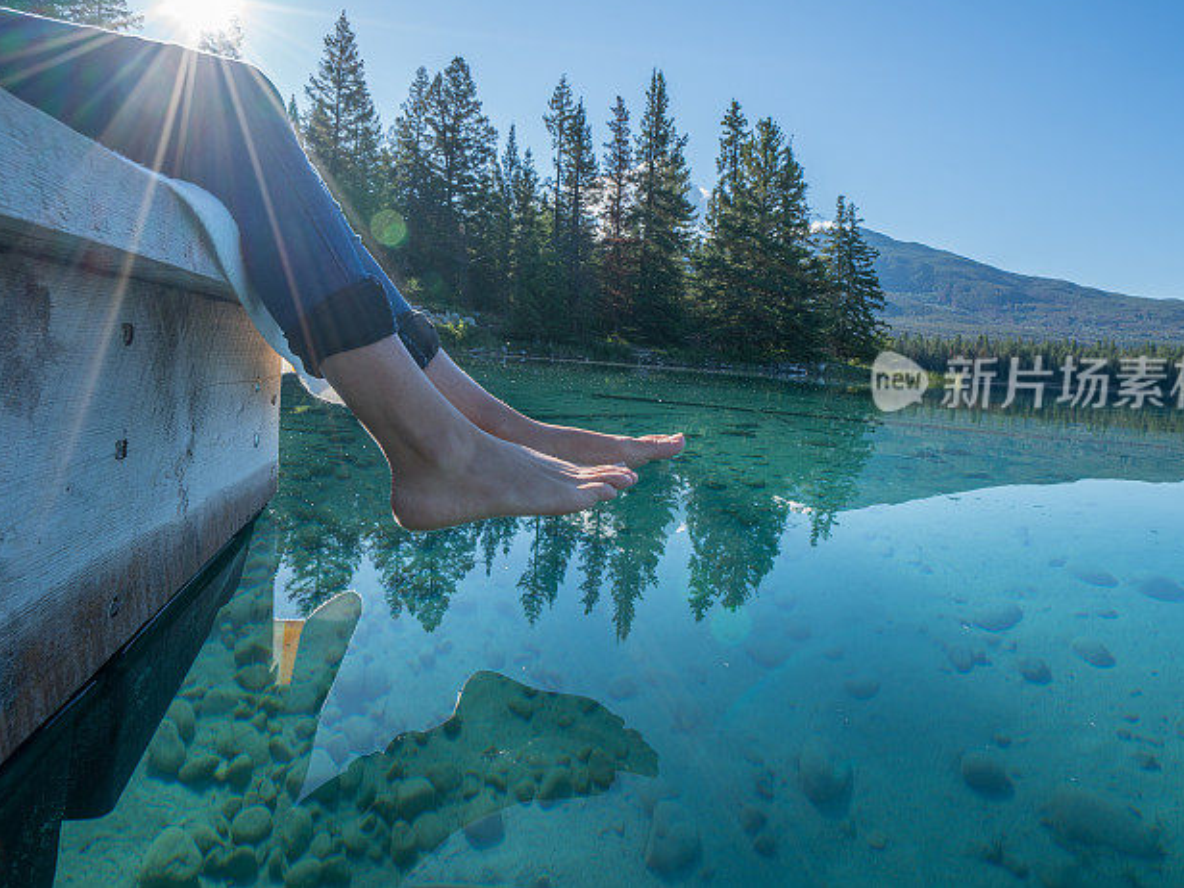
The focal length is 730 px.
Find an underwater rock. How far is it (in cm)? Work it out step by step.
Location: (1100, 823)
Endpoints: (1046, 804), (1163, 850)
Span in the image = sqrt((1163 - 1046)^2 + (850 - 804)^2) = 126 px
Actual span: about 38.5 cm
Distance from the camera = focal length * actual span / span in the image = 730 * 38.5 / 126 = 223.1 cm
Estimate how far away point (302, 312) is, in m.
2.525
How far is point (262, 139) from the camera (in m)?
2.651
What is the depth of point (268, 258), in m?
2.563
